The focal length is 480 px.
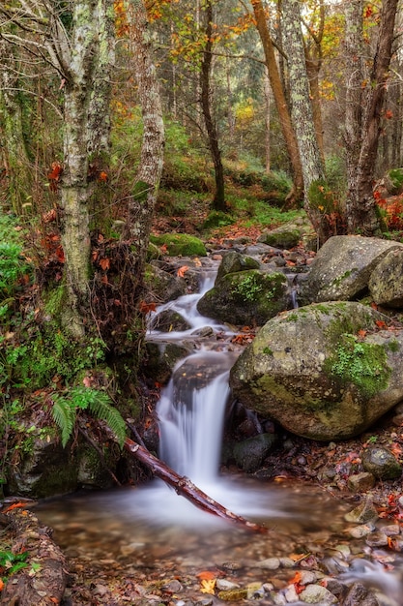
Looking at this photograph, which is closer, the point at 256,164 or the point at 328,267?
the point at 328,267

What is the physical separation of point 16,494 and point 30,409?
0.82m

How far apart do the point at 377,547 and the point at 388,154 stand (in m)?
26.2

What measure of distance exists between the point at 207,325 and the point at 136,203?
2791mm

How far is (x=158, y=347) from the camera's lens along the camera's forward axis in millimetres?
6402

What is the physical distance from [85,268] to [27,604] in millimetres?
3166

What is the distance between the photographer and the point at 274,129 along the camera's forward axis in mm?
25891

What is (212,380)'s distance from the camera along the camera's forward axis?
6203 millimetres

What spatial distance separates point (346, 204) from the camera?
857 cm

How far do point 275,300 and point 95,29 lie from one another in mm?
4559

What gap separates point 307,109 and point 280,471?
721 centimetres

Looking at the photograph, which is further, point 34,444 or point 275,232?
point 275,232

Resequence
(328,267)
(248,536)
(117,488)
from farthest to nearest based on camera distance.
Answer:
(328,267) → (117,488) → (248,536)

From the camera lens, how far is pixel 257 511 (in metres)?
4.70

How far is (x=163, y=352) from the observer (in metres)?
6.37

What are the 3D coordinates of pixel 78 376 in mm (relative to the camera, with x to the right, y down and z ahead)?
(-1297, 771, 5105)

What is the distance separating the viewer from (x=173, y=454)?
582 centimetres

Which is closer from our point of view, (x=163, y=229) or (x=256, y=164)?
(x=163, y=229)

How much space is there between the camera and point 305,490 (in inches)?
196

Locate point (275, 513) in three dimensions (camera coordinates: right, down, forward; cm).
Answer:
(71, 200, 461)

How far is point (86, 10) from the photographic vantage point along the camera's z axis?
4621mm

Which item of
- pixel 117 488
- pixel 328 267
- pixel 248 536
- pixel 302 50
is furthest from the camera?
pixel 302 50

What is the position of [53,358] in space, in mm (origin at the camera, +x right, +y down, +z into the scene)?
(-1575, 592, 5145)
